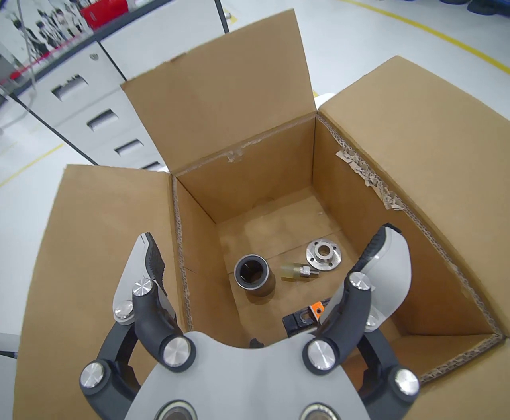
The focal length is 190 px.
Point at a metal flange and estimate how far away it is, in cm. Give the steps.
Pixel: (323, 253)
Edges: (306, 254), (340, 254)
Size in the image = 340 - 306 = 34 px
Real size ≈ 5.6 cm
Distance = focal length · real size / size in the image = 190 · 5.6 / 34 = 31.3 cm
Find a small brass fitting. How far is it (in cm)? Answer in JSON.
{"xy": [296, 271], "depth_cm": 31.3}
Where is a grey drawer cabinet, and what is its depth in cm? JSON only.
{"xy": [100, 116], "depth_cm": 65.4}
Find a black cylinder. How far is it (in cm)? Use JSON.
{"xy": [254, 274], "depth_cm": 31.9}
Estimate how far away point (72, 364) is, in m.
0.141
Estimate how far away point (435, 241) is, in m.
0.158
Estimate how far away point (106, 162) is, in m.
0.788
